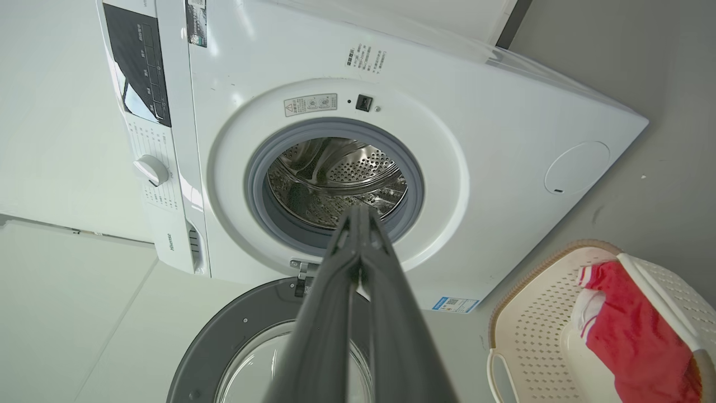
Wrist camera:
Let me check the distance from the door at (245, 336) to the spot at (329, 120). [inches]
They're about 17.8 in apart.
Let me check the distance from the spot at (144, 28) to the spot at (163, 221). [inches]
They're about 14.6 in apart.
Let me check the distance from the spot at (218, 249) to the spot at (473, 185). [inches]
They're about 21.3 in apart.
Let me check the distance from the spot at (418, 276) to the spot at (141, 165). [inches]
They're about 23.7 in apart.
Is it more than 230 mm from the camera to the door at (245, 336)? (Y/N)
Y.
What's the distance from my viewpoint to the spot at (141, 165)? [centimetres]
46.1 cm, roughly.
